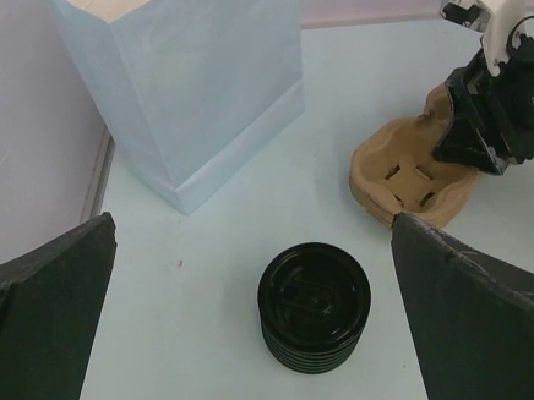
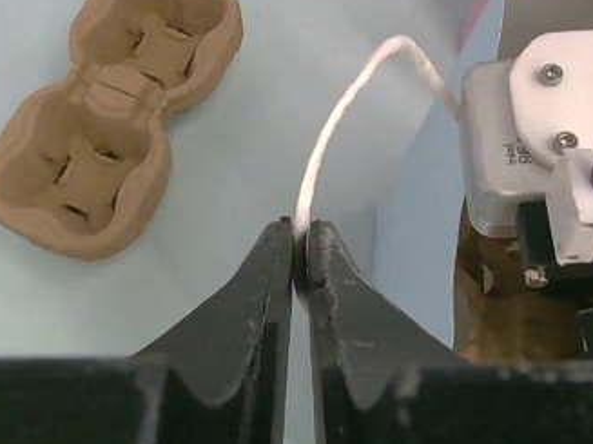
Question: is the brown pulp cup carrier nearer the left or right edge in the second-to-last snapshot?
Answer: Right.

